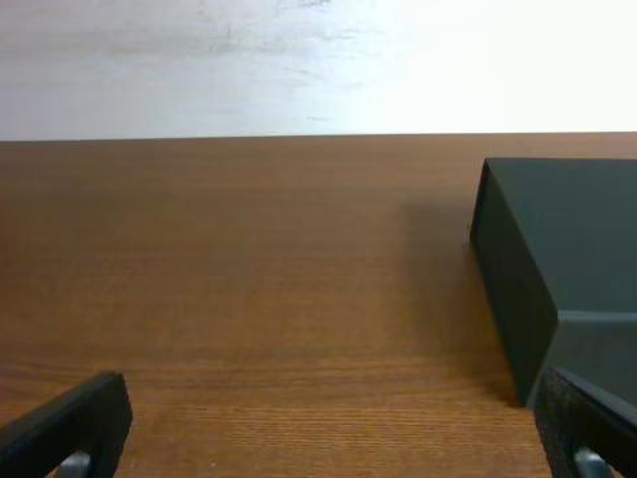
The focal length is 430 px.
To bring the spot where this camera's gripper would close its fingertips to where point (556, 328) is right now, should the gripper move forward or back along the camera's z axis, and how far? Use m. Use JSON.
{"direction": "forward", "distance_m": 0.121}

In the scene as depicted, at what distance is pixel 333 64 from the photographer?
1.832 ft

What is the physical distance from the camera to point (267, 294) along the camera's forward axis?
0.349m

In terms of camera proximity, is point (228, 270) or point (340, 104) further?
point (340, 104)

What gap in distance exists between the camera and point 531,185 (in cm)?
31.5

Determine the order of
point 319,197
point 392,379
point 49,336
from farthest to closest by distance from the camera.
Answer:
point 319,197 > point 49,336 > point 392,379

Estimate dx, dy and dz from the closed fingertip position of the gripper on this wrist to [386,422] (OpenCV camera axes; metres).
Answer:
(0.037, 0.075, 0.157)

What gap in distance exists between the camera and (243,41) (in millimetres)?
549

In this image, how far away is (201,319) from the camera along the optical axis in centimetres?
33.0

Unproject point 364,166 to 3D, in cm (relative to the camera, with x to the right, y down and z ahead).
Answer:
(5.7, -8.9, 52.8)

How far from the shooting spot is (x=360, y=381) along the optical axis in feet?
0.908

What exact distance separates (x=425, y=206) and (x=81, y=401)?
40.3cm

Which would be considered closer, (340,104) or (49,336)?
(49,336)

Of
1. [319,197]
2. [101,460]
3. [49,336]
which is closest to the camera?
[101,460]

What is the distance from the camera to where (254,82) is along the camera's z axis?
578mm

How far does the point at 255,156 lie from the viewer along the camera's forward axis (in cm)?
56.5

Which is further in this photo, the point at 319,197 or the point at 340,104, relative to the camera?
the point at 340,104

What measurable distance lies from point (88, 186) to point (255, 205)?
0.211 m

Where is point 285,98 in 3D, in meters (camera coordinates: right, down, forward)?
(-0.044, -0.190, 0.588)

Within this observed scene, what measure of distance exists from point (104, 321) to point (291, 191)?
0.233 metres

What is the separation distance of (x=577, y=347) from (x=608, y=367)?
2.5 cm

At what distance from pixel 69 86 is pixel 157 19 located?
0.162m

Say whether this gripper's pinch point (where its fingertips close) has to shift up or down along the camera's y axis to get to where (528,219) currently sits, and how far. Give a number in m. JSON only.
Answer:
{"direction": "up", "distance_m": 0.047}

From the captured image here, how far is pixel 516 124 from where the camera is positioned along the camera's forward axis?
58.9 centimetres

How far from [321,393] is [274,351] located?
48 mm

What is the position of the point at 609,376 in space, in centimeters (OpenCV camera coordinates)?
(16.3, 7.7, 23.1)

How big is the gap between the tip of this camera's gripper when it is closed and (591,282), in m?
0.198
